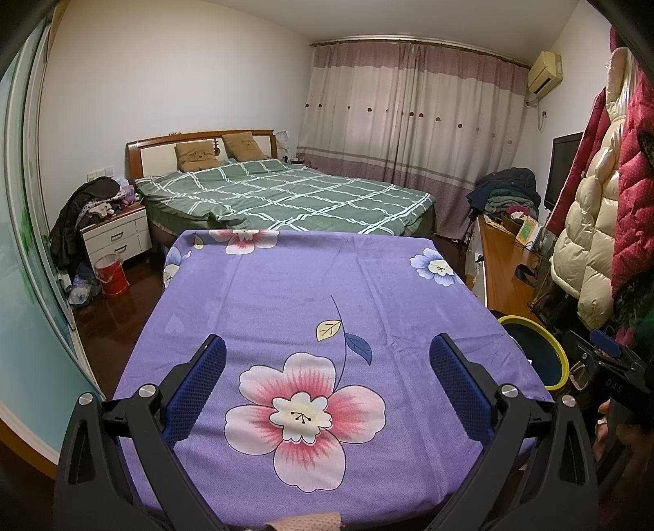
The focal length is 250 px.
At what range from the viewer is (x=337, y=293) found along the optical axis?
0.43 meters

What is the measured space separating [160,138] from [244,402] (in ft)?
7.94

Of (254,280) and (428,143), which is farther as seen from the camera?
(428,143)

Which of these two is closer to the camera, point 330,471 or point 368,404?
point 330,471

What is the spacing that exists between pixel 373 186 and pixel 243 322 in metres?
2.06

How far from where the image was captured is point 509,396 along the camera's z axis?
6.0cm

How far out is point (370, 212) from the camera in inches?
55.60

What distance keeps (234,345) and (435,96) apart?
3.29 m

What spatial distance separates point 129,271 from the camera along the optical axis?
63.55 inches

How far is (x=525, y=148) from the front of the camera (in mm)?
2005

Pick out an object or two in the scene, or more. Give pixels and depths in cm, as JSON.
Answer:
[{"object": "table", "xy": [286, 286], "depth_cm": 43.5}, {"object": "white nightstand", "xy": [117, 241], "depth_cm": 140.9}, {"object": "red bucket", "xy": [110, 274], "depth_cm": 125.4}, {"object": "green checked bed", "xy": [286, 196], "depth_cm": 164.2}]

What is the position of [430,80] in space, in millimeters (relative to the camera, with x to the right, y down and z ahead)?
(1287, -2294, 2219)

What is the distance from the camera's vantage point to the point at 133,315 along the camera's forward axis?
1.24 metres

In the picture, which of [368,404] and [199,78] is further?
[199,78]

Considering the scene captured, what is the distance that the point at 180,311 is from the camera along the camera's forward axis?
1.127 ft

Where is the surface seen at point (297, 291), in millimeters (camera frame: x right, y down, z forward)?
(-46, 38, 427)

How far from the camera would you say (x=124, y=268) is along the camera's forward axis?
5.295 feet

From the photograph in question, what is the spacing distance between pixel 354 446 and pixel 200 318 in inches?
10.74
